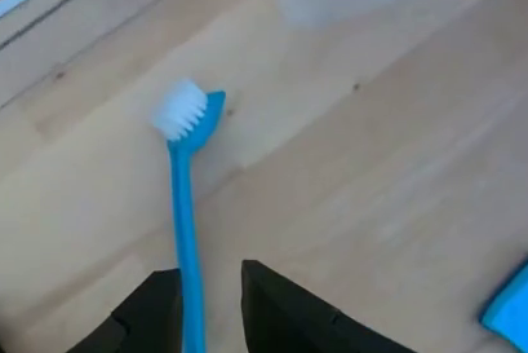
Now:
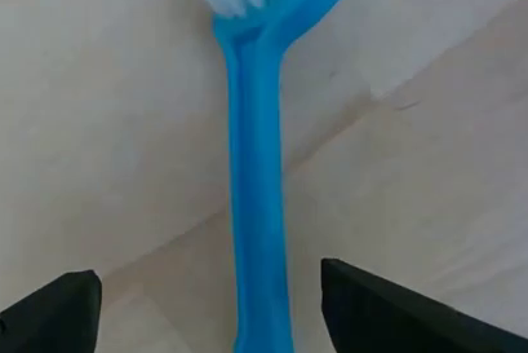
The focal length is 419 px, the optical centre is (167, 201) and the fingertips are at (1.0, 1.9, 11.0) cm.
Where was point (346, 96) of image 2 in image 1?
[229, 169]
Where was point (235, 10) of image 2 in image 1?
[176, 138]
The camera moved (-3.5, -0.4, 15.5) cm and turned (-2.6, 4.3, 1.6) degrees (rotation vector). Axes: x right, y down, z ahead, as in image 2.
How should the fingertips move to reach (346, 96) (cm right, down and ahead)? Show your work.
Same point in image 1: (229, 169)
Lens distortion: small
Without the rotation = (229, 169) rotated by (2.6, -4.3, -1.6) degrees = (196, 149)
Parallax in x = 196 - 346 = -150 px
Pixels from centre = 196 - 167 = 29 px
Depth = (focal length * move right - pixels from centre * move ahead) / parallax = (419 * (-3.5) - 29 * 15.5) / (-150) = (-1466.5 - 449.5) / (-150) = -1916 / (-150) = 12.8 cm
Right of the camera = (x - centre x) * depth / focal length = (346 - 167) * 12.8 / 419 = 5.5 cm
Down from the camera = (y - centre y) * depth / focal length = (96 - 201) * 12.8 / 419 = -3.2 cm
From the fingertips = (right, down, depth) - fingertips = (5.5, -3.2, 12.8) - (1.0, 1.9, 11.0) = (4.5, -5.1, 1.8) cm
Between the fingers? no
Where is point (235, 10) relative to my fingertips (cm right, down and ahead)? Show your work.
Same point in image 1: (176, 138)
Lens distortion: small
Without the rotation = (176, 138) rotated by (2.6, -4.3, -1.6) degrees = (142, 119)
Parallax in y = 119 - 10 = 109 px
Pixels from centre = 119 - 201 = -82 px
Depth = (focal length * move down - pixels from centre * move ahead) / parallax = (419 * (-0.4) - (-82) * 15.5) / 109 = (-167.6 - (-1271)) / 109 = 1103.4 / 109 = 10.1 cm
Right of the camera = (x - centre x) * depth / focal length = (235 - 167) * 10.1 / 419 = 1.6 cm
Down from the camera = (y - centre y) * depth / focal length = (10 - 201) * 10.1 / 419 = -4.6 cm
From the fingertips = (right, down, depth) - fingertips = (1.6, -4.6, 10.1) - (1.0, 1.9, 11.0) = (0.6, -6.5, -0.9) cm
Between the fingers? no
